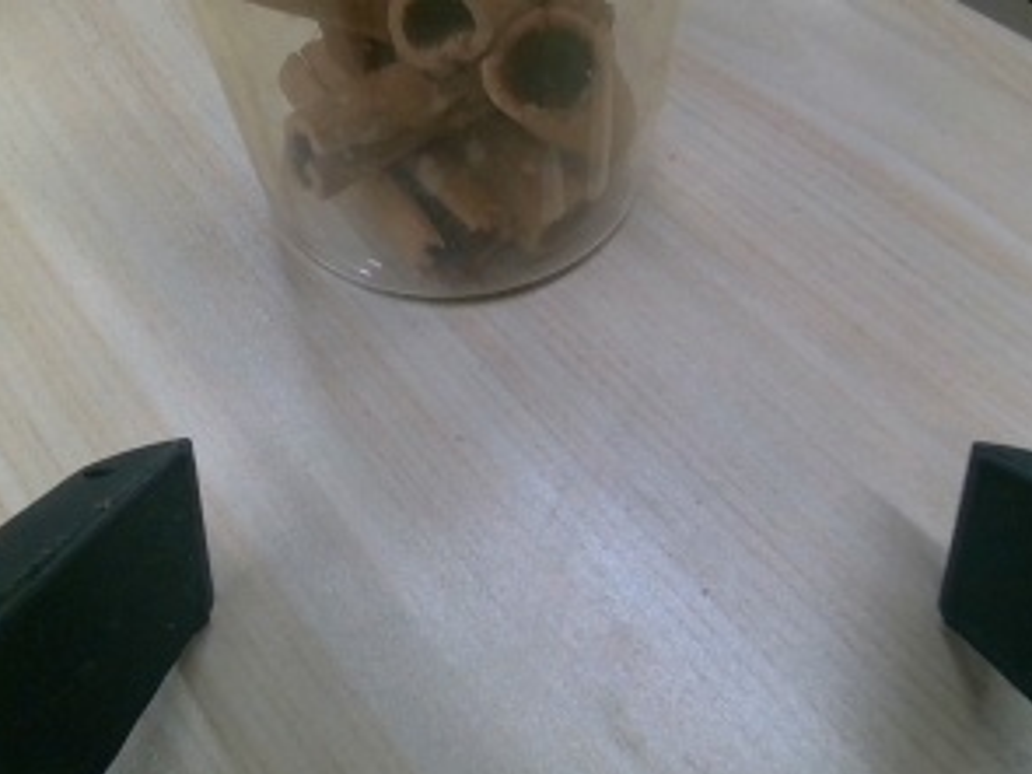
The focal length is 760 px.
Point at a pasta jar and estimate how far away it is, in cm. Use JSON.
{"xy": [442, 117], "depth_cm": 9.4}
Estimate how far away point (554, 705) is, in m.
0.091
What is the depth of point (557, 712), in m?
0.091
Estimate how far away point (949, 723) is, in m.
0.090
